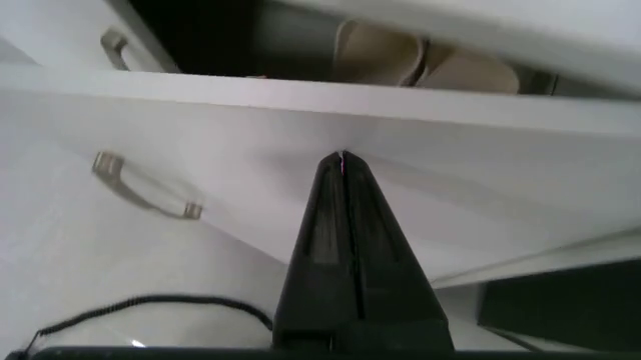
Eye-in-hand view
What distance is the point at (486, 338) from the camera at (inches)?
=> 33.9 inches
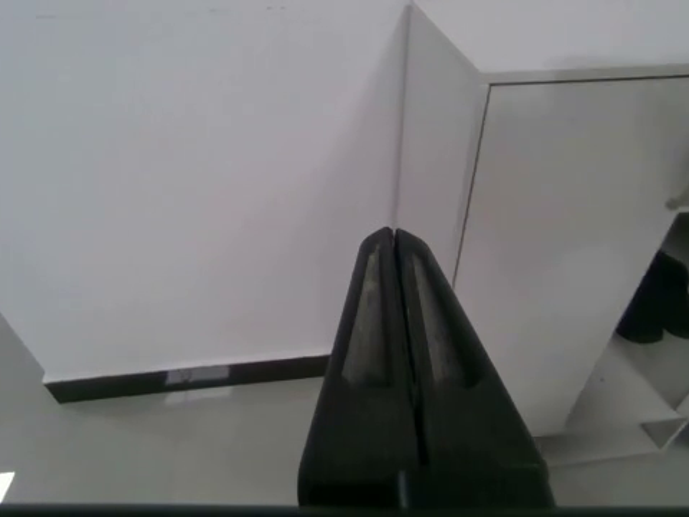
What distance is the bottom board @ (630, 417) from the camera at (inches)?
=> 27.0 inches
